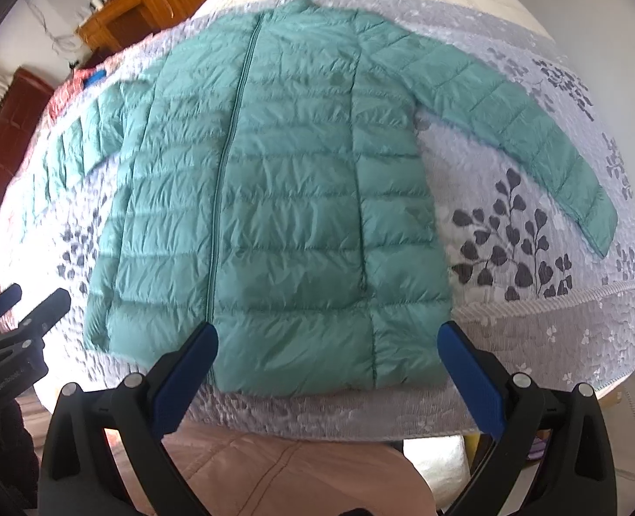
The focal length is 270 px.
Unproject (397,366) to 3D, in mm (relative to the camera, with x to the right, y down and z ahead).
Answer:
(68, 93, 210)

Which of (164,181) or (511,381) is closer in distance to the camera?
(511,381)

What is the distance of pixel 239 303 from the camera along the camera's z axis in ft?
0.765

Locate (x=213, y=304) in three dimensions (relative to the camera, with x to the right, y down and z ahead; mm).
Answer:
(-100, 45, 244)

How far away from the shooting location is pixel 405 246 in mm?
235

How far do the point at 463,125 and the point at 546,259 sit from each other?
19.2 centimetres

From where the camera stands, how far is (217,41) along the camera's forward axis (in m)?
0.318

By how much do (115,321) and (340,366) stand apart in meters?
0.264

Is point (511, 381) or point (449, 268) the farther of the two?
point (449, 268)

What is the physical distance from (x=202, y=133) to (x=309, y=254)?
0.207 metres

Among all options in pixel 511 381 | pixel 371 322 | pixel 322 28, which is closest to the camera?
pixel 511 381

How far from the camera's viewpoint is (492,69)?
0.270 metres

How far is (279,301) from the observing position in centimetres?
23.2

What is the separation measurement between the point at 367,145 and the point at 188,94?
0.903ft

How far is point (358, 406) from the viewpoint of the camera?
0.228 m

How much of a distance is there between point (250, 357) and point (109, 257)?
0.775 feet

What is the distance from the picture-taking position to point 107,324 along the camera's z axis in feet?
0.825

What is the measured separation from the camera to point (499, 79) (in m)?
0.261

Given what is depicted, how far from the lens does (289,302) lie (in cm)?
23.2

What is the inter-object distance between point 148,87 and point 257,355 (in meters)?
0.442

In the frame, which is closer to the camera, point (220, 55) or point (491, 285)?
point (491, 285)

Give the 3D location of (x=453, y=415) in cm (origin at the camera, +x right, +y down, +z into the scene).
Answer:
(13.6, 16.1, 21.2)

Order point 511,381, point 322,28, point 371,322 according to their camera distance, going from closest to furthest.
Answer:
1. point 511,381
2. point 371,322
3. point 322,28
